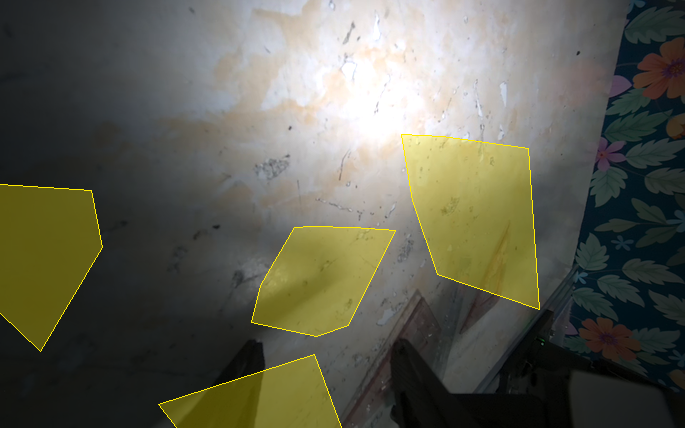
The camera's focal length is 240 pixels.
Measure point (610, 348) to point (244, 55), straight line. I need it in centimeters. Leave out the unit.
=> 90.3
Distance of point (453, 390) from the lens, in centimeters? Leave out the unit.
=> 24.1
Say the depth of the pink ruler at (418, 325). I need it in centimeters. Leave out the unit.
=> 17.8
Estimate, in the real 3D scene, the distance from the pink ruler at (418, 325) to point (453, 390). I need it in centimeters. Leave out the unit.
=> 12.4
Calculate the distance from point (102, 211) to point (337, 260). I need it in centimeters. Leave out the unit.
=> 8.9
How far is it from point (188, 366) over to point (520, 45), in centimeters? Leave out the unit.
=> 30.1
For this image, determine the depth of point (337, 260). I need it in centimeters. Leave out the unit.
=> 12.1
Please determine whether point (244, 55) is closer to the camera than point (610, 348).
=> yep
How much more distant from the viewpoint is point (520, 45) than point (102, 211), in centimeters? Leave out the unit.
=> 13.2
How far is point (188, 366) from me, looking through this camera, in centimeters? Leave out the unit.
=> 8.8
